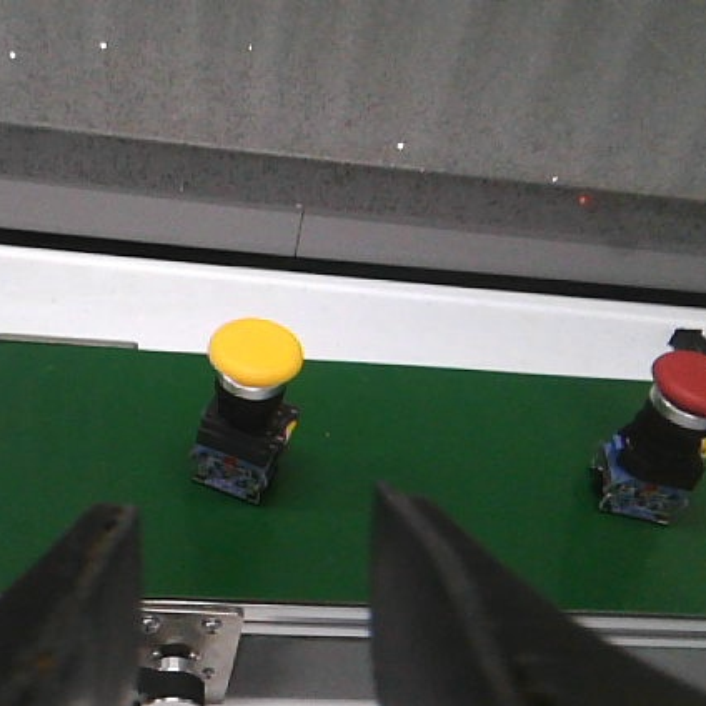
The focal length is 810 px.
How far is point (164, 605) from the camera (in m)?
0.315
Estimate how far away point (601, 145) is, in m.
0.566
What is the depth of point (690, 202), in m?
0.587
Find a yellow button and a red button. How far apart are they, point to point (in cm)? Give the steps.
Yellow button: at (257, 353), depth ≈ 32.4 cm
Red button: at (693, 382), depth ≈ 35.5 cm
Offset in the image plane ≈ 18.8 cm
Depth offset = 35.5 - 32.4 = 3.1 cm
Total distance = √(offset in the image plane² + depth offset²) = √(18.8² + 3.1²) = 19.1 cm
